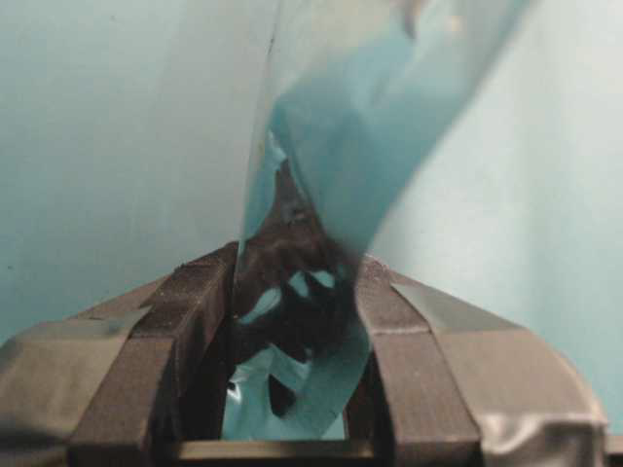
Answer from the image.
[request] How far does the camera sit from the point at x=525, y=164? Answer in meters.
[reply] It's 0.194 m away.
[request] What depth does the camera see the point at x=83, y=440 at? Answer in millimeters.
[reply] The camera is 63 mm from the point at x=83, y=440.
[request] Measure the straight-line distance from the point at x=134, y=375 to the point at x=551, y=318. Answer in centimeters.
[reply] Roughly 13.3 cm.
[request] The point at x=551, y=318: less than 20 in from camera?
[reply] Yes
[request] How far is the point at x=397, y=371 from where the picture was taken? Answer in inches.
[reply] Estimated at 2.9 in.
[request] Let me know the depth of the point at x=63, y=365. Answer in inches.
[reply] Approximately 2.9 in.
